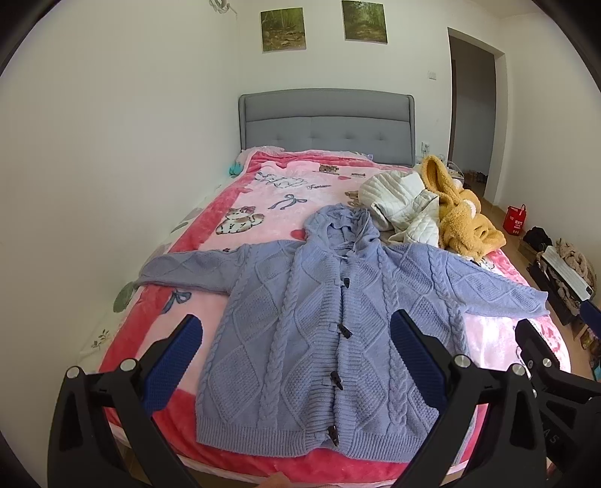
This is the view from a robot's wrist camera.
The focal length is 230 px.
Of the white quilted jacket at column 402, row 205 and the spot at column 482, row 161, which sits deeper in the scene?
the spot at column 482, row 161
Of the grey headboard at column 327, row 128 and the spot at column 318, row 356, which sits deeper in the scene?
the grey headboard at column 327, row 128
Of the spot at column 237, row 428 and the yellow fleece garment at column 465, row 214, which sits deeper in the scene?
the yellow fleece garment at column 465, row 214
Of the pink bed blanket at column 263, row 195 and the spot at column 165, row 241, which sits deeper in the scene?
the pink bed blanket at column 263, row 195
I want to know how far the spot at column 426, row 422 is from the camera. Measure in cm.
25.5 cm
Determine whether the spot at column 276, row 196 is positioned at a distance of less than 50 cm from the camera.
no
